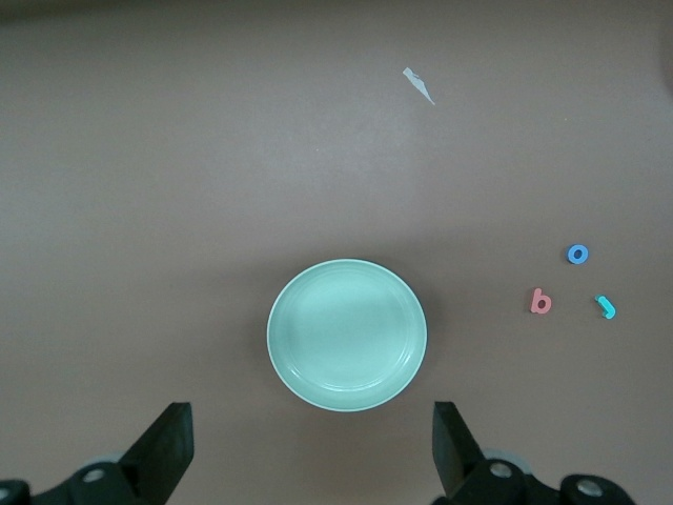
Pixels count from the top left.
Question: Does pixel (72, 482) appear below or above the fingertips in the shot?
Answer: Below.

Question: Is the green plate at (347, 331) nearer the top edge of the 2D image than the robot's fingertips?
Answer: Yes.

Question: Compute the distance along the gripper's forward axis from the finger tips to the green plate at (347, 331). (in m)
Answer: About 0.356m.

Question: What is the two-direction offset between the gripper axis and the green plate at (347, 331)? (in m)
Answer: Right by 0.020m, down by 0.065m.

